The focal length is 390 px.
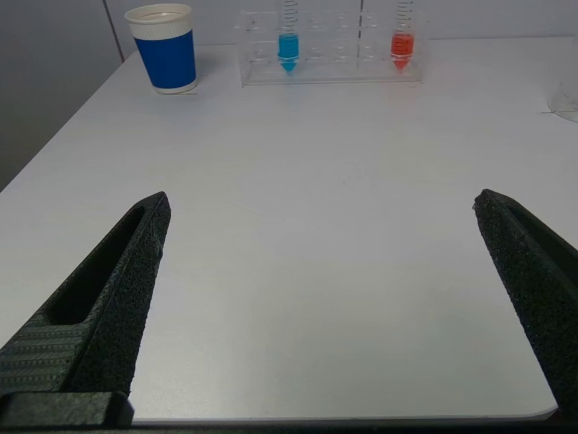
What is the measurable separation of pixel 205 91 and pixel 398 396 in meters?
0.432

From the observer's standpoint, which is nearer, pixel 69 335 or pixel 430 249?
pixel 69 335

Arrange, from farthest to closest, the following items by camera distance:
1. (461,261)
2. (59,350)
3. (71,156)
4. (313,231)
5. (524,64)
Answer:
(524,64) → (71,156) → (313,231) → (461,261) → (59,350)

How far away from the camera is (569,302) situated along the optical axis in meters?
0.079

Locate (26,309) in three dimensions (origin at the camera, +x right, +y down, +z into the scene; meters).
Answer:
(-0.181, 0.064, 0.269)

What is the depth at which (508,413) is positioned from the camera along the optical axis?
7.96 inches

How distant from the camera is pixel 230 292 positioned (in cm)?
26.9

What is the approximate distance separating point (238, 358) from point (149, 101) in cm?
37.8

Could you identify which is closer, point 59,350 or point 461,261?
point 59,350

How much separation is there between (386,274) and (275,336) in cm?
8.9

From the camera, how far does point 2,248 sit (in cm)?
31.4

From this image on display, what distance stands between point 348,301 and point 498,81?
41.0 cm

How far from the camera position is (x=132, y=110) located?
47.9cm

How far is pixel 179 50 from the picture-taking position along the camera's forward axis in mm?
471

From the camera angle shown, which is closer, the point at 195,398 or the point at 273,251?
the point at 195,398

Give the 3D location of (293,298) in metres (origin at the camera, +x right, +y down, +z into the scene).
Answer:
(0.003, 0.055, 0.263)

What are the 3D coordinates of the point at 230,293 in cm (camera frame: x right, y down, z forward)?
(-4.0, 5.3, 26.9)

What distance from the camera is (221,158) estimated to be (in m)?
0.390

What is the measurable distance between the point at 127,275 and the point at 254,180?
0.275 metres

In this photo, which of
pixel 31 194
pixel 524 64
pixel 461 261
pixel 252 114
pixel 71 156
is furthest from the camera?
pixel 524 64

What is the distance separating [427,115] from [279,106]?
0.172 metres

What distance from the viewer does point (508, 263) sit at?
102 mm

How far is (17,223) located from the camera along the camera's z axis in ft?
1.093
